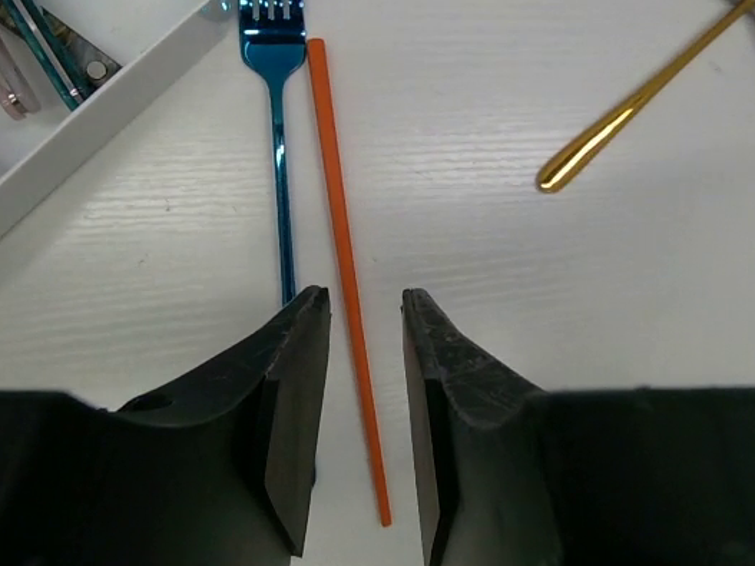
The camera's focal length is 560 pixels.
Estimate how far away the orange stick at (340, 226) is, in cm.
21.6
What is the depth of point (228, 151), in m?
0.21
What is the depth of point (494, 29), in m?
0.22
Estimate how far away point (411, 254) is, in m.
0.22
